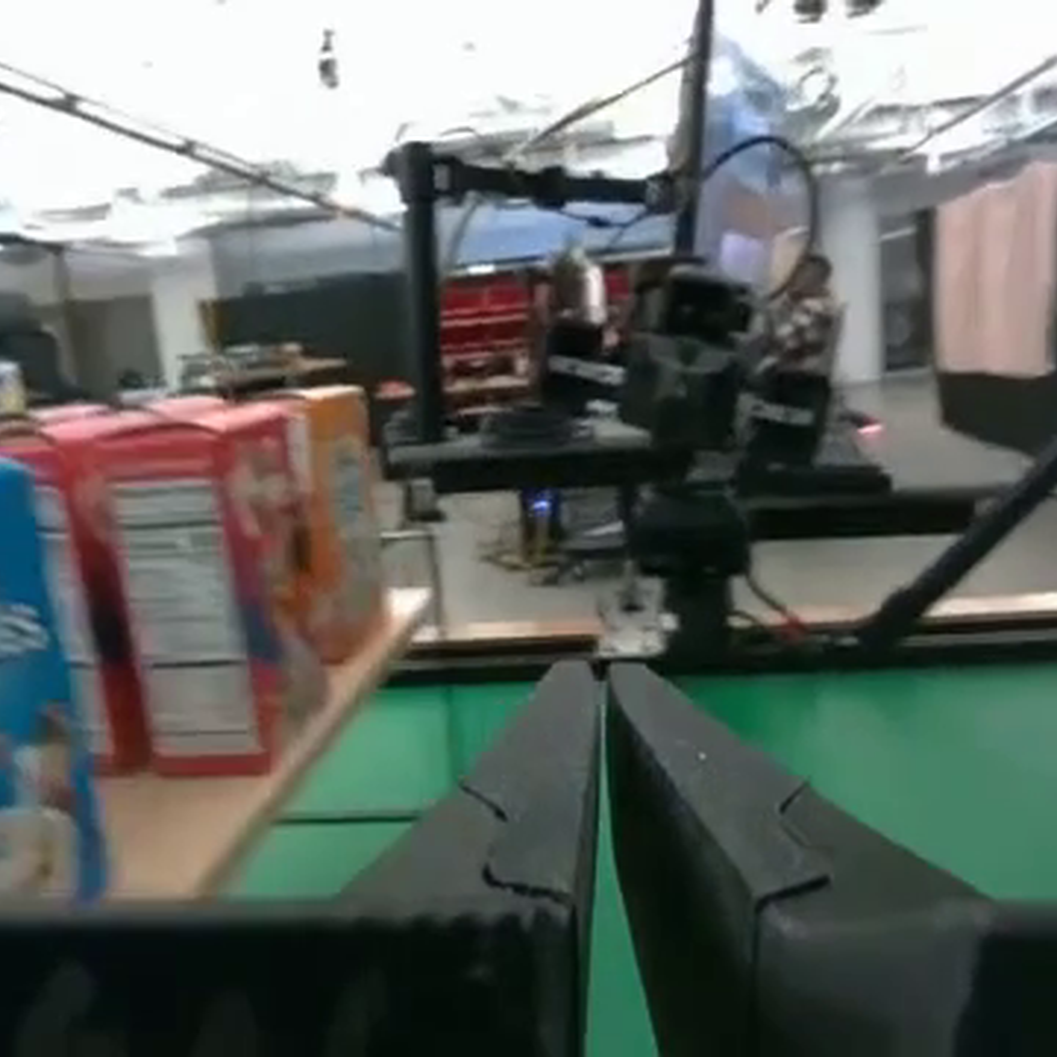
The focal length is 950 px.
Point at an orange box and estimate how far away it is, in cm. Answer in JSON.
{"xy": [333, 406], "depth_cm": 44.5}
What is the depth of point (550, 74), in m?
4.68
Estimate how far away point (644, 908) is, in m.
0.09
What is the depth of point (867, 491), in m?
1.14
